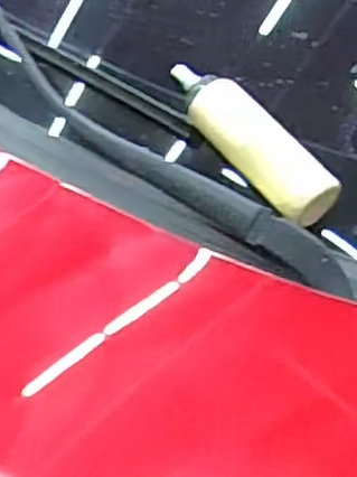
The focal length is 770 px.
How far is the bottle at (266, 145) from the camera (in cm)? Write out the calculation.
Endpoints: (174, 65), (326, 213)
Physical span ≈ 19.3 cm
Apparent span = sqrt((326 - 174)^2 + (213 - 65)^2) = 212 px
Depth = focal length * physical span / apparent span = 770 * 19.3 / 212 = 70.1 cm
